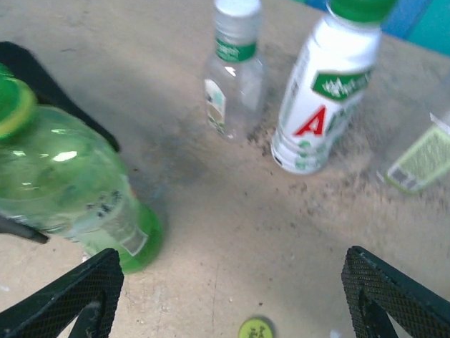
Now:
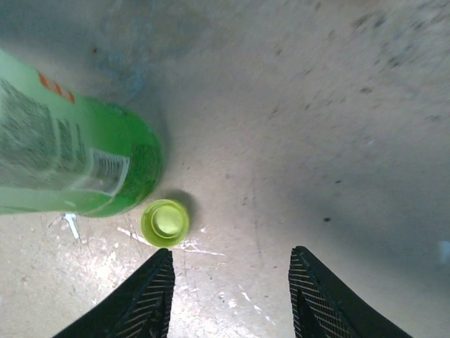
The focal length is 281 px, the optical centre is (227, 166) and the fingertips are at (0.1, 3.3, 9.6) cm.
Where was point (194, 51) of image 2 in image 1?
[196, 183]
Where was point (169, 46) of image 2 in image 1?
[182, 177]
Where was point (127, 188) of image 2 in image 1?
[140, 254]
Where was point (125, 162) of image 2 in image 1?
[145, 238]
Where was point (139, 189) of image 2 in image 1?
[145, 257]
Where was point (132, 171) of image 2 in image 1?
[147, 244]
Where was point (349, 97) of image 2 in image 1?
[283, 227]
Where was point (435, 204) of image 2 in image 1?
[328, 304]
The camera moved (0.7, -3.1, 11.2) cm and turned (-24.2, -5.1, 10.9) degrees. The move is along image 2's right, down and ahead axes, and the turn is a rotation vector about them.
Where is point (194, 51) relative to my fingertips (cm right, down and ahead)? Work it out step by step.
Match in image 1: (196, 183)
Lens distortion: small
Corrected for the turn = (196, 183) rotated by (24.2, 5.1, -10.9) degrees = (212, 64)
Parallax in x = 212 - 194 = 18 px
Pixels from centre = 212 - 227 = -15 px
Depth = (focal length * move right - pixels from centre * move ahead) / parallax = (281 * 0.7 - (-15) * 11.2) / 18 = (196.7 - (-168)) / 18 = 364.7 / 18 = 20.3 cm
Right of the camera = (x - centre x) * depth / focal length = (194 - 227) * 20.3 / 281 = -2.4 cm
Down from the camera = (y - centre y) * depth / focal length = (51 - 166) * 20.3 / 281 = -8.3 cm
From the fingertips = (right, down, depth) - fingertips = (-2.4, -8.3, 20.3) - (0.1, 3.3, 9.6) = (-2.5, -11.6, 10.7) cm
Between the fingers? no
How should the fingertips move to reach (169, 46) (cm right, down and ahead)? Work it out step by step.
Match in image 1: (182, 177)
Lens distortion: small
Corrected for the turn = (182, 177) rotated by (24.2, 5.1, -10.9) degrees = (197, 61)
Parallax in x = 197 - 169 = 28 px
Pixels from centre = 197 - 227 = -30 px
Depth = (focal length * move right - pixels from centre * move ahead) / parallax = (281 * 0.7 - (-30) * 11.2) / 28 = (196.7 - (-336)) / 28 = 532.7 / 28 = 19.0 cm
Right of the camera = (x - centre x) * depth / focal length = (169 - 227) * 19.0 / 281 = -3.9 cm
Down from the camera = (y - centre y) * depth / focal length = (46 - 166) * 19.0 / 281 = -8.1 cm
From the fingertips = (right, down, depth) - fingertips = (-3.9, -8.1, 19.0) - (0.1, 3.3, 9.6) = (-4.0, -11.4, 9.4) cm
Between the fingers? no
